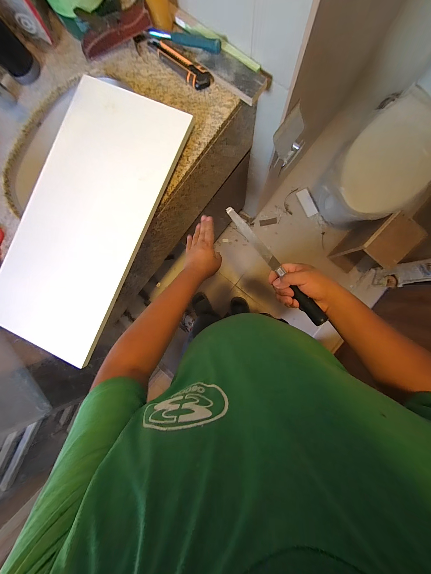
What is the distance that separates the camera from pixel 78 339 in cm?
74.5

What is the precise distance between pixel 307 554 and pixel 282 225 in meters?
1.44

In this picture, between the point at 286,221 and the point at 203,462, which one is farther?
the point at 286,221

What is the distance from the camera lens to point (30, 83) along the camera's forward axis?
54.4 cm

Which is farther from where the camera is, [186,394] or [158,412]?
[186,394]

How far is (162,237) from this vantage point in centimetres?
63.1

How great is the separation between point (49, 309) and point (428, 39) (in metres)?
1.85

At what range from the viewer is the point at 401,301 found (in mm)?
1065

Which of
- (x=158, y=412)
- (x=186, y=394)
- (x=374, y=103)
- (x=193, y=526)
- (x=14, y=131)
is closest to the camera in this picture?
(x=193, y=526)

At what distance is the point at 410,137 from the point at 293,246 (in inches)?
28.07

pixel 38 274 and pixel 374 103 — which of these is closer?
pixel 38 274

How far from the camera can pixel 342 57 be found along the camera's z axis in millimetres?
1029

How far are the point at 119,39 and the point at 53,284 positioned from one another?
68.4cm

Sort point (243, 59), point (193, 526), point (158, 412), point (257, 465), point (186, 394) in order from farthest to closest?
point (243, 59) → point (186, 394) → point (158, 412) → point (257, 465) → point (193, 526)

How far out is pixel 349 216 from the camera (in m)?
1.01

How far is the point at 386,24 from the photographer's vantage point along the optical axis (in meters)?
0.89

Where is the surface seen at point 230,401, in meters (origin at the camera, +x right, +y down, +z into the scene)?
(0.017, 0.128, 0.222)

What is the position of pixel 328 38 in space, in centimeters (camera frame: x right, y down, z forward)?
(56.9, -125.0, 100.0)

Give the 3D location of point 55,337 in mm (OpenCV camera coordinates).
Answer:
(-556, 176, 693)

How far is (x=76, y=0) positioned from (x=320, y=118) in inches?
52.03

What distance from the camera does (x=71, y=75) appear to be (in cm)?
54.1

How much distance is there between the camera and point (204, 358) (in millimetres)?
301

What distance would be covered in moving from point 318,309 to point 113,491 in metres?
0.35
